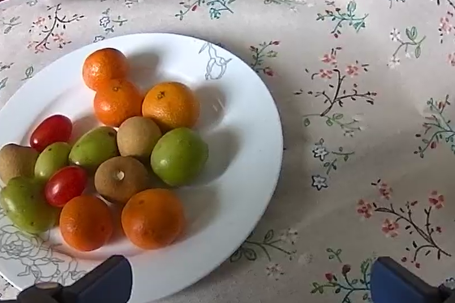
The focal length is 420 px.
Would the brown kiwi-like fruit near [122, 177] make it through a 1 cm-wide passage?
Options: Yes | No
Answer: No
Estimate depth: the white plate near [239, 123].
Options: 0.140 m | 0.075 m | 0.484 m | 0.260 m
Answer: 0.260 m
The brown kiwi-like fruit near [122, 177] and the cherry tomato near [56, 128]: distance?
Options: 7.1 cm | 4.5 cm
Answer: 7.1 cm
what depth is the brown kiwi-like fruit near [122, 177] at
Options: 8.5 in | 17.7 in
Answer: 8.5 in
